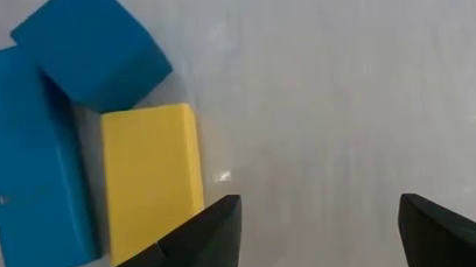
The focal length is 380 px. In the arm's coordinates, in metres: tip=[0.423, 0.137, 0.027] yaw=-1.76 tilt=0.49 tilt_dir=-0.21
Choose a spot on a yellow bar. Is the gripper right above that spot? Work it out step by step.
Yellow bar: at (151, 177)
Spot straight below the gripper: (323, 213)
Offset right in the image ~ -0.053 m
Offset up in the image ~ 0.010 m
Image right, in the arm's axes = (cos(yaw), sin(yaw)) = (cos(-1.76), sin(-1.76)) = (-0.188, -0.982)
Image up, in the arm's axes = (-sin(yaw), cos(yaw)) = (0.982, -0.188)
Move = offset right * image right + offset up * image up = -0.053 * (-0.188, -0.982) + 0.010 * (0.982, -0.188) = (0.020, 0.050) m
Target = tip + move = (0.423, 0.137) + (0.020, 0.050) = (0.443, 0.187) m
Length of the move = sqrt(0.020**2 + 0.050**2) = 0.054 m
Lined up (within 0.02 m)? 0.054 >= 0.02, so no
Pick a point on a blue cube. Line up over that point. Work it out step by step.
Blue cube: at (90, 41)
Spot straight below the gripper: (323, 213)
Offset right in the image ~ -0.068 m
Offset up in the image ~ 0.048 m
Image right, in the arm's axes = (cos(yaw), sin(yaw)) = (cos(-1.76), sin(-1.76)) = (-0.188, -0.982)
Image up, in the arm's axes = (-sin(yaw), cos(yaw)) = (0.982, -0.188)
Move = offset right * image right + offset up * image up = -0.068 * (-0.188, -0.982) + 0.048 * (0.982, -0.188) = (0.060, 0.058) m
Target = tip + move = (0.423, 0.137) + (0.060, 0.058) = (0.483, 0.195) m
Length of the move = sqrt(0.060**2 + 0.058**2) = 0.083 m
Lined up before the move (within 0.02 m)? 0.083 >= 0.02, so no
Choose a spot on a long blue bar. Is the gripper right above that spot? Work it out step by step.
Long blue bar: at (26, 164)
Spot straight below the gripper: (323, 213)
Offset right in the image ~ -0.089 m
Offset up in the image ~ 0.013 m
Image right, in the arm's axes = (cos(yaw), sin(yaw)) = (cos(-1.76), sin(-1.76)) = (-0.188, -0.982)
Image up, in the arm's axes = (-sin(yaw), cos(yaw)) = (0.982, -0.188)
Move = offset right * image right + offset up * image up = -0.089 * (-0.188, -0.982) + 0.013 * (0.982, -0.188) = (0.029, 0.085) m
Target = tip + move = (0.423, 0.137) + (0.029, 0.085) = (0.452, 0.222) m
Length of the move = sqrt(0.029**2 + 0.085**2) = 0.090 m
Lined up (within 0.02 m)? 0.090 >= 0.02, so no
